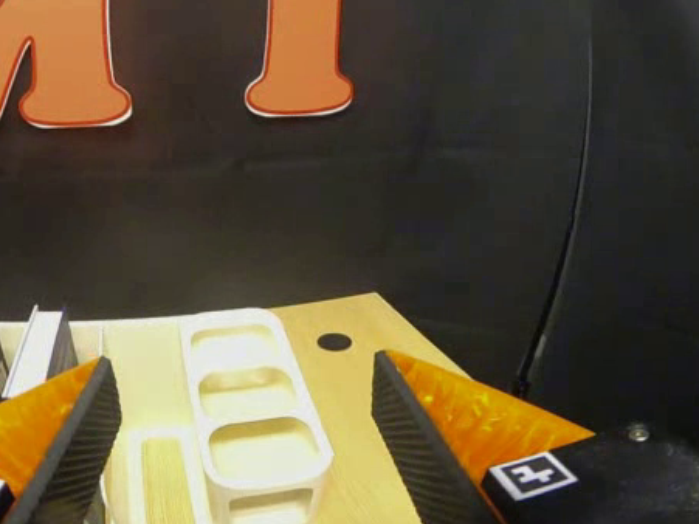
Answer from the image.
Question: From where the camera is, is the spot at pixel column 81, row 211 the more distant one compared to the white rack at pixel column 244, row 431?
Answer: Yes.

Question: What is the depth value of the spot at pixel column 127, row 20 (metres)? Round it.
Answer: 0.53 m.

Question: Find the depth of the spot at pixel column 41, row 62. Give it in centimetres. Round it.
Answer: 51 cm.

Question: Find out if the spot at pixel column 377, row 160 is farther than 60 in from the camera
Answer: No.

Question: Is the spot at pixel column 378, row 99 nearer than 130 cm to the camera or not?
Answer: Yes.

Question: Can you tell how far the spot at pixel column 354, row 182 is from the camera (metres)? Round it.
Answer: 0.80 m.

